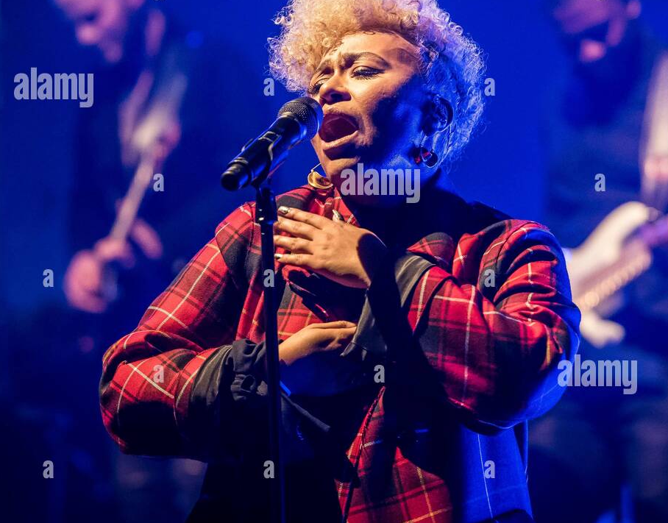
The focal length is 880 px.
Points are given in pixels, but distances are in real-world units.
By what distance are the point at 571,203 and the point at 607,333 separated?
0.44 metres

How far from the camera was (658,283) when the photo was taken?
2.84 m

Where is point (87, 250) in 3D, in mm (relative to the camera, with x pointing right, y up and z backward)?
(-772, 36, -2825)

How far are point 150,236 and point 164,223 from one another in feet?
0.19

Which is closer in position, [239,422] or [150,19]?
[239,422]

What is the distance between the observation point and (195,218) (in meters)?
2.83

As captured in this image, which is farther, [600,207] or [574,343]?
[600,207]

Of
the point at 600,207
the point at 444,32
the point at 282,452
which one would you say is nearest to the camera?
the point at 282,452

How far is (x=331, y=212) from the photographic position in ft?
6.84

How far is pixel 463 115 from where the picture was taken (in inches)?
89.5

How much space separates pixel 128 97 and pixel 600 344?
5.59 ft

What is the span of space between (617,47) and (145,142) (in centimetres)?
154

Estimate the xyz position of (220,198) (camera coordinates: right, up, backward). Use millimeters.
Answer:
(-362, 203, -2841)

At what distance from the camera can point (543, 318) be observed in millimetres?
1856

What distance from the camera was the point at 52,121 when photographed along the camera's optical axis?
2.85 m

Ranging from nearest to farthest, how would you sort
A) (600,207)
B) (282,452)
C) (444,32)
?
(282,452), (444,32), (600,207)

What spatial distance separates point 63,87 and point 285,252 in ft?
4.22

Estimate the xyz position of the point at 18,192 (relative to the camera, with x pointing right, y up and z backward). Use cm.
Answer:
(-100, 22, -285)

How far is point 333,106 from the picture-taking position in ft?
6.69

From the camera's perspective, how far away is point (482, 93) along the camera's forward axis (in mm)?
2705

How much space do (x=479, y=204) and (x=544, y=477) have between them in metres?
1.19

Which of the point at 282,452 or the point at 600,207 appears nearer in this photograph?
the point at 282,452

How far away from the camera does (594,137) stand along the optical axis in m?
2.82
